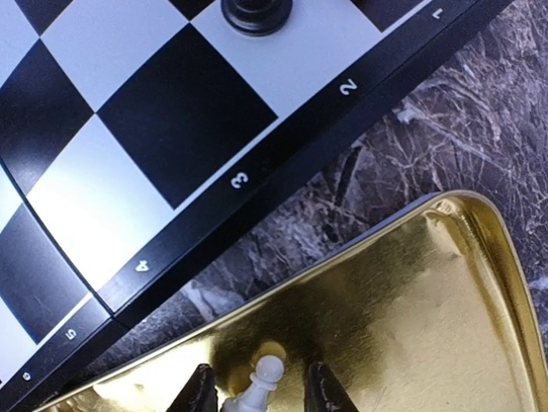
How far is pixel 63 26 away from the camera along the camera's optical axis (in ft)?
0.236

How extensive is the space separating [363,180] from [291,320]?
43 millimetres

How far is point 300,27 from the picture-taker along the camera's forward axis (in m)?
0.071

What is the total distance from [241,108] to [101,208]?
41mm

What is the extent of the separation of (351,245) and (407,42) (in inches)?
2.00

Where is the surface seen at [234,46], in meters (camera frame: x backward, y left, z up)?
(-0.072, 0.009, 0.036)

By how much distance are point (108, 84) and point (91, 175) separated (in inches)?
0.89

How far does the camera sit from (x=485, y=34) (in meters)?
0.084

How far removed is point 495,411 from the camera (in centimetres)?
9.5

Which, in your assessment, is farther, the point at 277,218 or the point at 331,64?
the point at 277,218

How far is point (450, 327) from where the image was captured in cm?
9.2

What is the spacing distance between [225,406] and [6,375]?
79 millimetres

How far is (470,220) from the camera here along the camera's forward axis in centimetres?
8.7

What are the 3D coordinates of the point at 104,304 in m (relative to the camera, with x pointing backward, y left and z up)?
(-0.080, 0.044, -0.026)

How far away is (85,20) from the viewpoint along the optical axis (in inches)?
2.83

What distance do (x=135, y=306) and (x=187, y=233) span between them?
24mm

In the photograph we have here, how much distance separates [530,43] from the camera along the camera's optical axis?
0.084m

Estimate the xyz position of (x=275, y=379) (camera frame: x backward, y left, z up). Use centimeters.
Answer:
(-8.9, -0.1, -4.8)

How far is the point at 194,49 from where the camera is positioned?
7.2 cm
